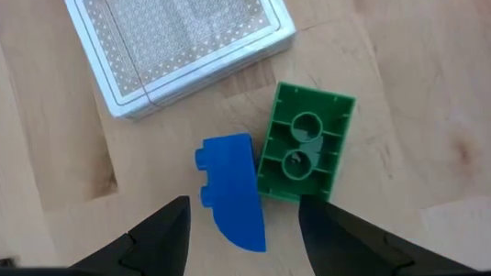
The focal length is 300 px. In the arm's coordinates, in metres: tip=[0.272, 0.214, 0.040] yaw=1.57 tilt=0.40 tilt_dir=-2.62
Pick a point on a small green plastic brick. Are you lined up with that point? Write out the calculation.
Small green plastic brick: pixel (312, 112)
Going straight down, the gripper lands at: (245, 202)
Gap right in the image ≈ 0.027 m
Gap up in the image ≈ 0.037 m
Image right, in the arm's axes = (cos(yaw), sin(yaw)) = (cos(1.57), sin(1.57)) = (0.001, 1.000)
Image up, in the arm's axes = (-sin(yaw), cos(yaw)) = (-1.000, 0.001)
Move = gap right · image right + gap up · image up = 0.027 · (0.001, 1.000) + 0.037 · (-1.000, 0.001) = (-0.037, 0.027) m
Target = tip + move = (0.272, 0.214) + (-0.037, 0.027) = (0.235, 0.241) m
Distance to move = √((-0.037)² + 0.027²) = 0.046 m
Lined up (within 0.02 m)? 0.046 ≥ 0.02, so no
